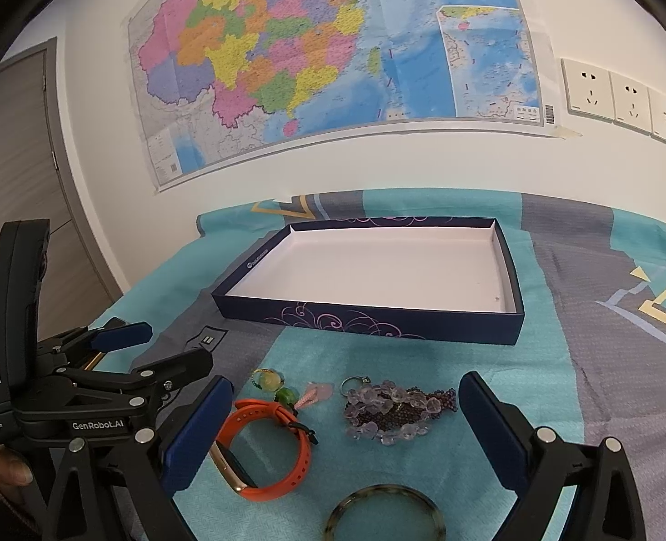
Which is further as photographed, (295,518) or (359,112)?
(359,112)

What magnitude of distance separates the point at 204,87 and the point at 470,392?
0.670 meters

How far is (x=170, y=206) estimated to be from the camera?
27.83 inches

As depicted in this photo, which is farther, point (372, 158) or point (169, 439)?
point (372, 158)

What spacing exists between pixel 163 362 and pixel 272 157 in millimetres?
460

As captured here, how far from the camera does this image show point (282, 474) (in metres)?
0.134

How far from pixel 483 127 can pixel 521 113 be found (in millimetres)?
66

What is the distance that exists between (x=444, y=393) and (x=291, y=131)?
0.469 m

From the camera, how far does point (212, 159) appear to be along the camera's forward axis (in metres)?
0.557

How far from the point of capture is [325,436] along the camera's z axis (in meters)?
0.154

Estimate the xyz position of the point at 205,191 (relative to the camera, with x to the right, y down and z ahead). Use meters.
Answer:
(-0.313, -0.201, 0.616)

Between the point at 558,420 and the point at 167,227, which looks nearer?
the point at 558,420

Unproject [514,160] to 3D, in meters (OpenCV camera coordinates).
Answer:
(0.263, -0.171, 0.326)

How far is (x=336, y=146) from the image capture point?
1.440 feet

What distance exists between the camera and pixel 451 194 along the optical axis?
0.385 meters

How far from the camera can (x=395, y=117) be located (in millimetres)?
374

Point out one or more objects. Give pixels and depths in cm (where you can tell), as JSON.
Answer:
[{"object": "green-yellow ring", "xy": [267, 379]}, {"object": "purple bead bracelet", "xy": [396, 410]}, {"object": "tortoiseshell bangle", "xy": [385, 528]}, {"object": "map", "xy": [318, 67], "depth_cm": 36.9}, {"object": "small metal ring", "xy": [352, 385]}, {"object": "orange watch band", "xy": [268, 444]}]

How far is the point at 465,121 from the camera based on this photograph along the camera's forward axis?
33.2 cm
